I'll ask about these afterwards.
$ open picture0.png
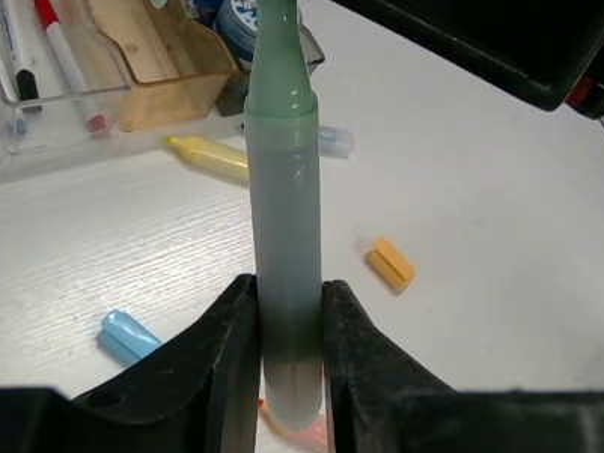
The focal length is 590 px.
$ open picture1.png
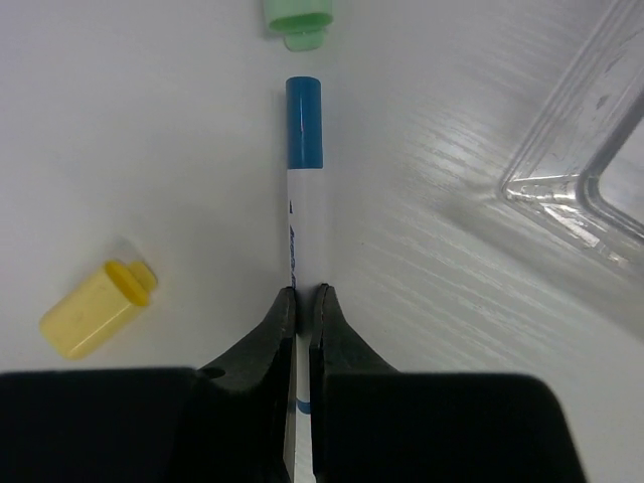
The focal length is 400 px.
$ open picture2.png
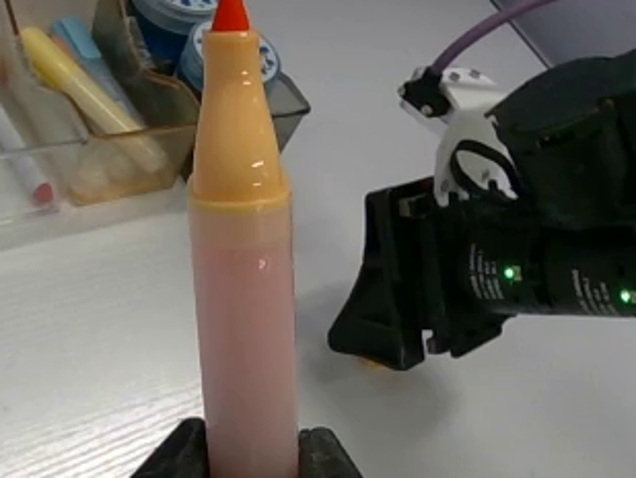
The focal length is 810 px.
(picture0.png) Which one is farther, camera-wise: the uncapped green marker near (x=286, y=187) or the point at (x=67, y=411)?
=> The uncapped green marker near (x=286, y=187), by depth.
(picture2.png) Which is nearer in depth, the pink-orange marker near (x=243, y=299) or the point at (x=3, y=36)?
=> The pink-orange marker near (x=243, y=299).
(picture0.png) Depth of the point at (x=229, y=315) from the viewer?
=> Approximately 4.5 inches.
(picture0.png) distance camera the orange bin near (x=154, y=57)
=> Somewhere near 19.0 inches.
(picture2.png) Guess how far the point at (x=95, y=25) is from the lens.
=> Looks like 22.7 inches.
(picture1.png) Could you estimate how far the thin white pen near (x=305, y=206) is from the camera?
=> I'd say 5.3 inches.
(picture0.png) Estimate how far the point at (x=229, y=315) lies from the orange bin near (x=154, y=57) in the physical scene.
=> Just about 16.3 inches.
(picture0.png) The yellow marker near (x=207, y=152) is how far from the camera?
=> It's roughly 17.9 inches from the lens.
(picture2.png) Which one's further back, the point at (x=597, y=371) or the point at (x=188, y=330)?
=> The point at (x=597, y=371) is more distant.
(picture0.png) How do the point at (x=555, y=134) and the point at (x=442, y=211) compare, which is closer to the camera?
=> the point at (x=442, y=211)
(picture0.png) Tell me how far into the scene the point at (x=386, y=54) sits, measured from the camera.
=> I'd estimate 24.3 inches.
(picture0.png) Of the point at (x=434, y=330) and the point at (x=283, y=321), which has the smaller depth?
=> The point at (x=283, y=321) is in front.
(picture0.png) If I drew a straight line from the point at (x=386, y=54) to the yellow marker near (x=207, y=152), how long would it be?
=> I'd say 10.3 inches.
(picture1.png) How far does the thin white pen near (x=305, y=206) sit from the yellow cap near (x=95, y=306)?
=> 3.6 inches or so.
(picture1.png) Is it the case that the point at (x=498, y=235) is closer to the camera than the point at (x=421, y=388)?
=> no
